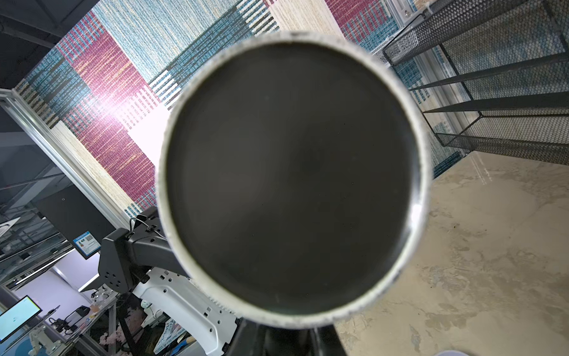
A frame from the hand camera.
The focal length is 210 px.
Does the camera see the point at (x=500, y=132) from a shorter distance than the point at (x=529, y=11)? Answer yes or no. no
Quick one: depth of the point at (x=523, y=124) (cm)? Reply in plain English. The point at (x=523, y=124) sits about 47.9 cm away.
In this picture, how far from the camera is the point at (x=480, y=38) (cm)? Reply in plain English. Its depth is about 46.9 cm.
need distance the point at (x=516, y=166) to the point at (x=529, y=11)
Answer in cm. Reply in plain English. Looks like 29.2 cm.
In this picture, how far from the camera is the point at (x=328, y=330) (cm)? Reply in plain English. 6.7 cm from the camera.
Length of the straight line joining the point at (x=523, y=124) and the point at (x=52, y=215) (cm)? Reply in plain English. About 134.2 cm apart.
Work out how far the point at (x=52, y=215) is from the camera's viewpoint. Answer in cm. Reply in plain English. 70.4 cm from the camera.
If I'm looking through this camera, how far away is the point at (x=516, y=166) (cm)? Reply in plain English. Depth: 48.3 cm.
